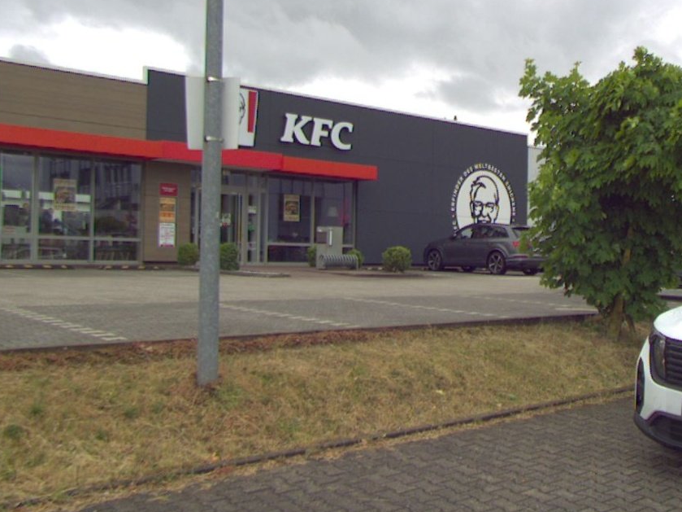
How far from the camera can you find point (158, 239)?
2463cm

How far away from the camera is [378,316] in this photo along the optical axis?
30.7 ft

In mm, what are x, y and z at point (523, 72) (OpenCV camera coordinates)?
(2108, -2025, 9089)

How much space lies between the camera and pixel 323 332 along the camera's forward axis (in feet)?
23.4

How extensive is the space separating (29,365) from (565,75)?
6.54 meters

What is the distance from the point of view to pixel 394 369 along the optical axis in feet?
22.3

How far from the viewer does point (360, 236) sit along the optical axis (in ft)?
95.4

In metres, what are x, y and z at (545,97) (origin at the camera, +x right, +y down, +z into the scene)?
(2.28, -1.70, 8.80)

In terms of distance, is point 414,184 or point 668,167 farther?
point 414,184

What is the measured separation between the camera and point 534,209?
816cm

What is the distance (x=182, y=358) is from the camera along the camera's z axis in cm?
625

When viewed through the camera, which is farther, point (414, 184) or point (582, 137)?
point (414, 184)

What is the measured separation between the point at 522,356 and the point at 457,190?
24.4m

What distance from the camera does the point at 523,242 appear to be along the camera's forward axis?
29.1 ft

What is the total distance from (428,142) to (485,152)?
3214mm

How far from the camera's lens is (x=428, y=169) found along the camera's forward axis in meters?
30.9

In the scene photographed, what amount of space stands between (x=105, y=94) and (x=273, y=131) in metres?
5.53

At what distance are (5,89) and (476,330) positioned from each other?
705 inches

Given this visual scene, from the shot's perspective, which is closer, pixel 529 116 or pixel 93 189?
pixel 529 116

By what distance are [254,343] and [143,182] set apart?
1866 cm

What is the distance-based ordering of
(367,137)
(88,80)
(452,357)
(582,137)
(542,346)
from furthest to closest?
(367,137) > (88,80) > (582,137) > (542,346) > (452,357)

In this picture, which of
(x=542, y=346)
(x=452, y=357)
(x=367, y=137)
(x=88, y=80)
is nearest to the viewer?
(x=452, y=357)

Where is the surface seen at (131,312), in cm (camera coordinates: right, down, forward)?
(-232, 61, 932)
